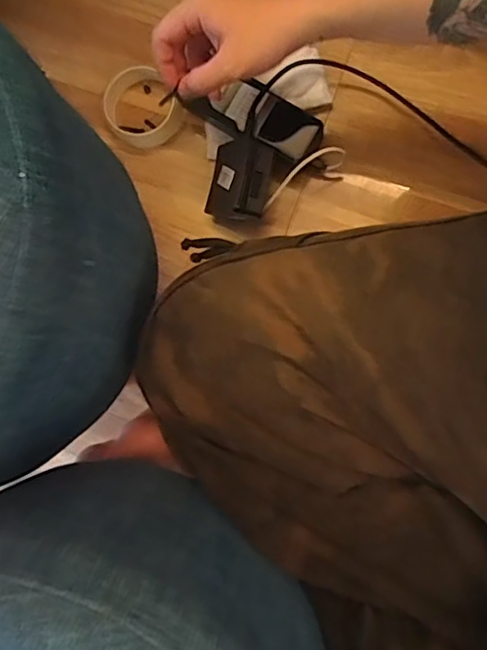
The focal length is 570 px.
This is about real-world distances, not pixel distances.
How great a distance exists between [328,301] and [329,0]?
0.745 ft

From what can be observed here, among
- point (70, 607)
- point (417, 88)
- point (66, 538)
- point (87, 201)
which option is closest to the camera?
point (70, 607)

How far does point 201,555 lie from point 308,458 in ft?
0.287

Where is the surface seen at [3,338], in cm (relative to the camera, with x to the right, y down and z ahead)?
(-11.4, 0.5, 28.2)

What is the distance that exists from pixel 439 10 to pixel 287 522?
1.269ft

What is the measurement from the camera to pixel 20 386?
0.312m

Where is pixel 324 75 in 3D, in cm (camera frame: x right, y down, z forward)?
(8.9, -27.4, 59.8)

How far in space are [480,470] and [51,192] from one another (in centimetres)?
32.6

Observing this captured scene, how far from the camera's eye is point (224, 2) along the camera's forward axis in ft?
1.368

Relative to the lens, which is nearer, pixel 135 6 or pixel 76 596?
pixel 76 596

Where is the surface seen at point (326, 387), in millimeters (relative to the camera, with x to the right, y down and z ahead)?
(55, 40, 386)

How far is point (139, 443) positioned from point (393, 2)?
41.6cm

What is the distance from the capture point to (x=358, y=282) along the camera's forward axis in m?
0.401

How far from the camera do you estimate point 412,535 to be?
432mm

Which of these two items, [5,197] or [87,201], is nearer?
[5,197]

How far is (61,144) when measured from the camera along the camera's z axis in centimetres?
32.3

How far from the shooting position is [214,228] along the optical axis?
2.056 feet

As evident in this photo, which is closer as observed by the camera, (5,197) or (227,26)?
(5,197)

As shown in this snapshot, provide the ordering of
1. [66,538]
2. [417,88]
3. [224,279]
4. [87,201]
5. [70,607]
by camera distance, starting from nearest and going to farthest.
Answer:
[70,607] → [66,538] → [87,201] → [224,279] → [417,88]

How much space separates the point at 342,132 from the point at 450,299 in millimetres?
290

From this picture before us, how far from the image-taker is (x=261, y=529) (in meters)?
0.435

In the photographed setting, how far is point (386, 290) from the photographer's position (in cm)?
39.8

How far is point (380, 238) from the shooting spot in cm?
42.4
